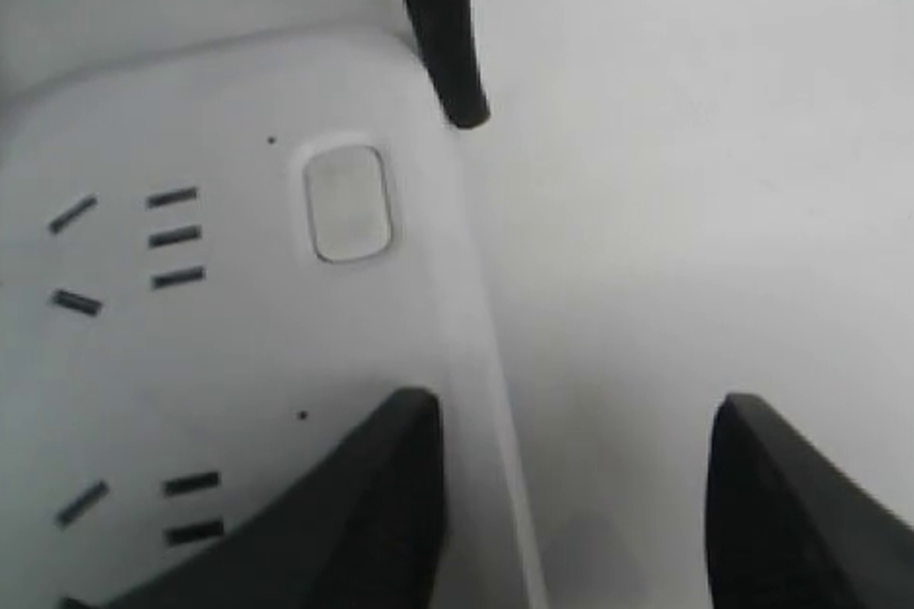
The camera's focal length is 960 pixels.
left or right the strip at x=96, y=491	Left.
